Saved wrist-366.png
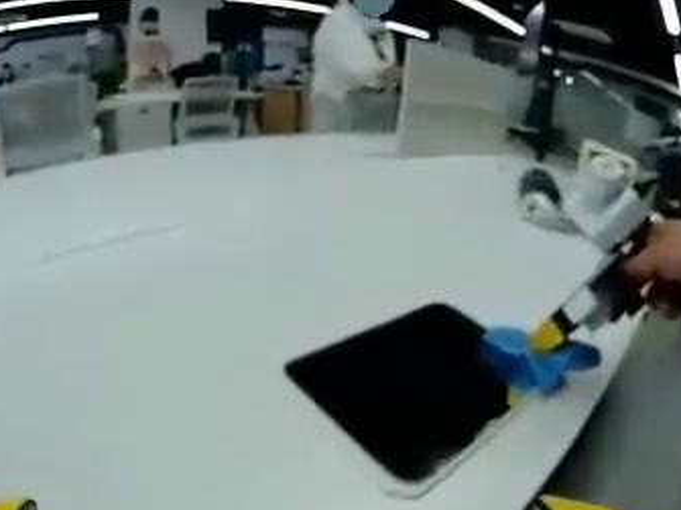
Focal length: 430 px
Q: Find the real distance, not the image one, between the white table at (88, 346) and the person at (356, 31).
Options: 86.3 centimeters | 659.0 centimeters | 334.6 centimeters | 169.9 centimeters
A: 169.9 centimeters
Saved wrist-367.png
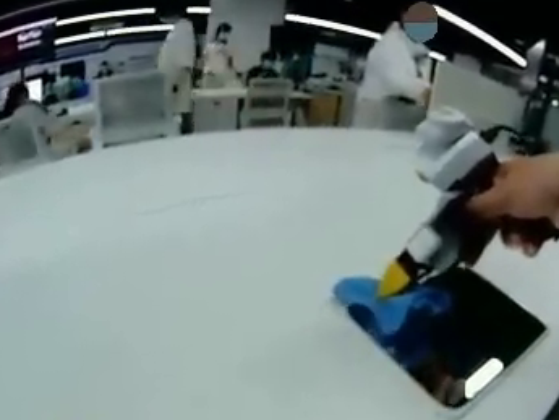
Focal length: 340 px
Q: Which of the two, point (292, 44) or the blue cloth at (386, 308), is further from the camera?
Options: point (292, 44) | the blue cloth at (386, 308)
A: point (292, 44)
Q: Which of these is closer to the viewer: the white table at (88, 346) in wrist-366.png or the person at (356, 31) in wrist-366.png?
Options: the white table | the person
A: the white table
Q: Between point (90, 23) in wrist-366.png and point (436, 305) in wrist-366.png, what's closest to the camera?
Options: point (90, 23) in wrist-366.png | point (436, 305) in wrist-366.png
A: point (436, 305) in wrist-366.png
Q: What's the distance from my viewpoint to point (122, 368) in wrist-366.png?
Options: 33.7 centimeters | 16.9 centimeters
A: 33.7 centimeters
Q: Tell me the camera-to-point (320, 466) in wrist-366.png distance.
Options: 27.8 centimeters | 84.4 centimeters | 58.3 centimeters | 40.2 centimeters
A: 27.8 centimeters
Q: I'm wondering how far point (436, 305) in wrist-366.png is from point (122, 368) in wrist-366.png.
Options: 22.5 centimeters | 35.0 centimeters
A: 35.0 centimeters
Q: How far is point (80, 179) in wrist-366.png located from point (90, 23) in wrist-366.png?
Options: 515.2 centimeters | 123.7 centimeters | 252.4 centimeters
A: 515.2 centimeters
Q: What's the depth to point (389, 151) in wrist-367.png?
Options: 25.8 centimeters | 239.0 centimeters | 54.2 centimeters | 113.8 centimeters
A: 113.8 centimeters
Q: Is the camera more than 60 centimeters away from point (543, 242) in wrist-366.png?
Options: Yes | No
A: Yes
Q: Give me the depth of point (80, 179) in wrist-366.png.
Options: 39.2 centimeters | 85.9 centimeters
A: 85.9 centimeters
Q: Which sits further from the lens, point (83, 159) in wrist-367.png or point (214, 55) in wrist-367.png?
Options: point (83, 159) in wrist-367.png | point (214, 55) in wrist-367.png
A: point (214, 55) in wrist-367.png
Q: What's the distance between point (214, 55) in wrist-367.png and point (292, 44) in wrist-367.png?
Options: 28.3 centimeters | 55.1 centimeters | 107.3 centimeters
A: 107.3 centimeters
